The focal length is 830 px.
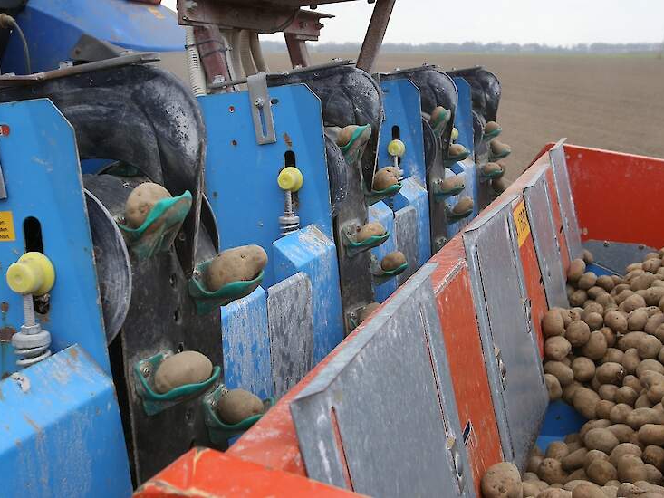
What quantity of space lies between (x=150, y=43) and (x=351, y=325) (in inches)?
62.9

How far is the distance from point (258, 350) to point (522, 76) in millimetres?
27876

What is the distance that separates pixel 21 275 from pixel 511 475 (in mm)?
1276

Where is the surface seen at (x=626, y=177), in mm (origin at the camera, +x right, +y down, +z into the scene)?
(1631, -399, 4638)

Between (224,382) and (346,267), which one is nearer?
(224,382)

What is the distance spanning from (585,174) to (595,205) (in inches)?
7.4

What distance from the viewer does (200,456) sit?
1.19 meters

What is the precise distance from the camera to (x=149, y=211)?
1.63 meters

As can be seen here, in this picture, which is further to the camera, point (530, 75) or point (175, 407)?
point (530, 75)

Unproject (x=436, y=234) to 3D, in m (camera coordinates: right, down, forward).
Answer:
(0.61, -0.09, 4.93)

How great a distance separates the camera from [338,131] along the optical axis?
348 cm

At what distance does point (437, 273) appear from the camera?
2260 mm

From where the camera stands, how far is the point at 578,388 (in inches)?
118

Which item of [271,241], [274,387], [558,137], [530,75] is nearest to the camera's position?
[274,387]

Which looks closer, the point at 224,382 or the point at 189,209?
the point at 189,209

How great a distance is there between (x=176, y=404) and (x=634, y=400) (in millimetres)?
1812

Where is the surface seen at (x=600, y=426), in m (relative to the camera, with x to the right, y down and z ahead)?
(0.91, 0.60, 2.83)

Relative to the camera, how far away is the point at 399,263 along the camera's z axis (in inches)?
140

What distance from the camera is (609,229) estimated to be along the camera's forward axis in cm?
468

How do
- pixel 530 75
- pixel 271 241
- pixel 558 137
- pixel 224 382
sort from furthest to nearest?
pixel 530 75
pixel 558 137
pixel 271 241
pixel 224 382

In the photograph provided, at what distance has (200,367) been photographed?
5.50 ft

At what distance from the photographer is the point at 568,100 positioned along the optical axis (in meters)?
20.0

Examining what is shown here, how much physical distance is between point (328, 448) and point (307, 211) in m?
1.88
